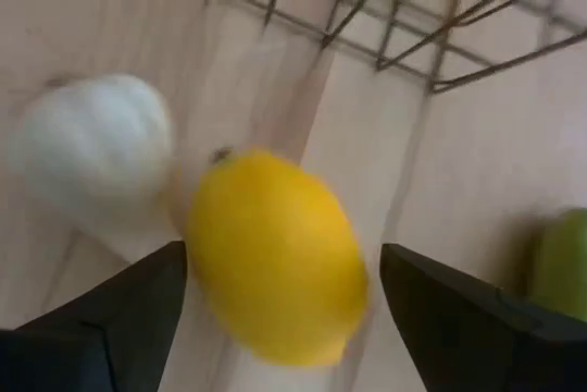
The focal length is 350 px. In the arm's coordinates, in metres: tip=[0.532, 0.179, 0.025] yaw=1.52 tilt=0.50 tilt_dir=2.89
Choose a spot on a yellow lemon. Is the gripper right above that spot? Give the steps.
Yellow lemon: at (275, 274)
Where the gripper would land: (288, 258)
Gap right in the picture ≈ -0.007 m
Gap up in the picture ≈ -0.003 m
Picture right, in the arm's axes = (cos(yaw), sin(yaw)) = (cos(1.52), sin(1.52)) = (0.051, 0.999)
Picture up, in the arm's axes = (-sin(yaw), cos(yaw)) = (-0.999, 0.051)
Move = gap right · picture right + gap up · picture up = -0.007 · (0.051, 0.999) + (-0.003) · (-0.999, 0.051) = (0.003, -0.007) m
New position = tip + move = (0.532, 0.179) + (0.003, -0.007) = (0.535, 0.172) m
Distance to move = √(0.003² + (-0.007)²) = 0.008 m
Lined up (within 0.02 m)? 0.008 < 0.02, so yes
